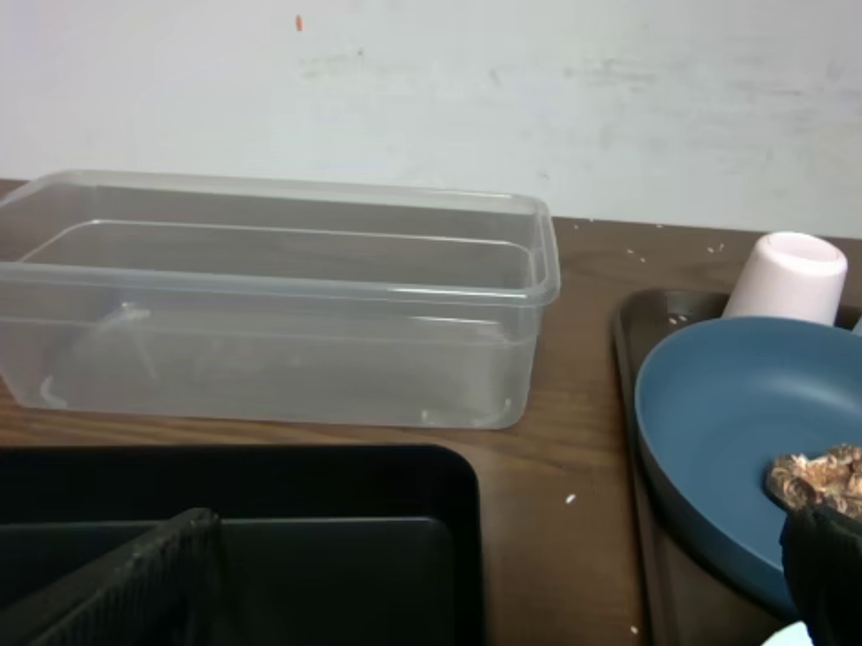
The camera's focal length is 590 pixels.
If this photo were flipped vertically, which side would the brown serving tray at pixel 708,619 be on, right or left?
right
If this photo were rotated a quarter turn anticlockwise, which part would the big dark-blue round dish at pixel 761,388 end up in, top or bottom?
top
